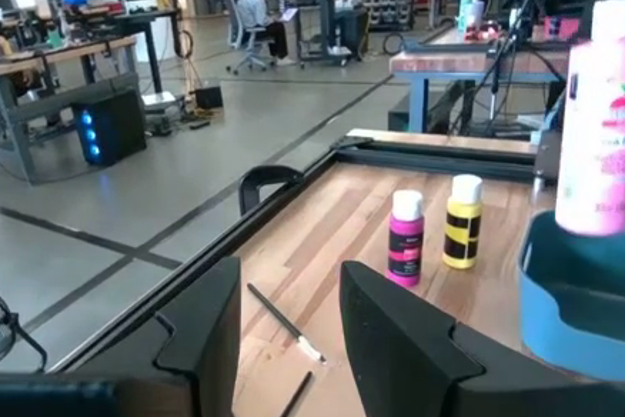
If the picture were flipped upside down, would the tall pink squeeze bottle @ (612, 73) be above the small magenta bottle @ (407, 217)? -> no
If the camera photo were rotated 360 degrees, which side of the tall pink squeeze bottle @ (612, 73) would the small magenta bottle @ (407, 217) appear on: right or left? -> left
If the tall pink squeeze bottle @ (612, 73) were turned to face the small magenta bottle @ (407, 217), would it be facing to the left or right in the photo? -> left
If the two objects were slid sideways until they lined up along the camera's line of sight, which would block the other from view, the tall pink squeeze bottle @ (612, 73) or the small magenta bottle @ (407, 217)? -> the tall pink squeeze bottle
